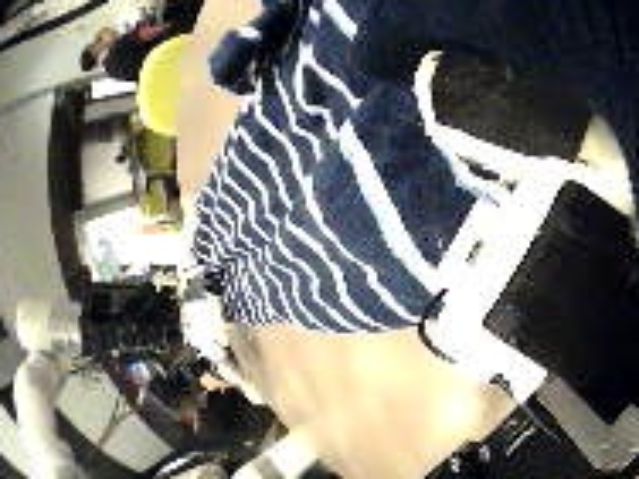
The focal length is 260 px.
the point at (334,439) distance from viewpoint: 28.9 cm
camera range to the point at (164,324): 33.4 cm
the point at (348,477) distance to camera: 30.7 cm
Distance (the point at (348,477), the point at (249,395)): 146.2 cm
